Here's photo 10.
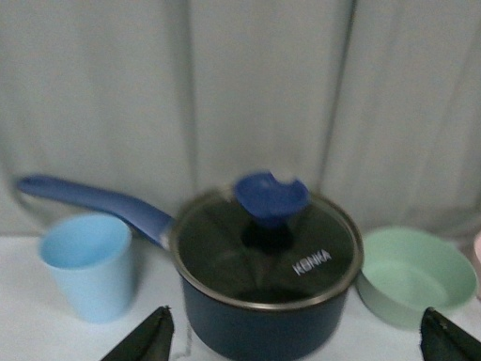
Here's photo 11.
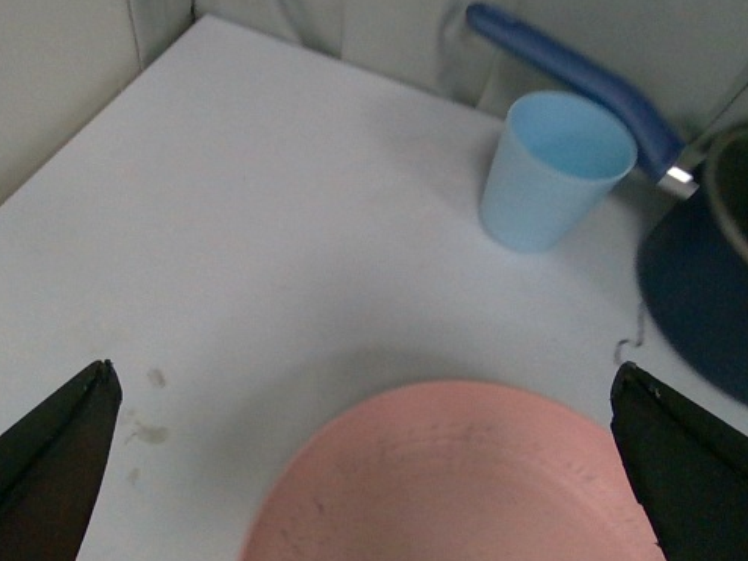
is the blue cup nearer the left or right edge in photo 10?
left
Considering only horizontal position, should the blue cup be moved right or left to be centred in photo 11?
left
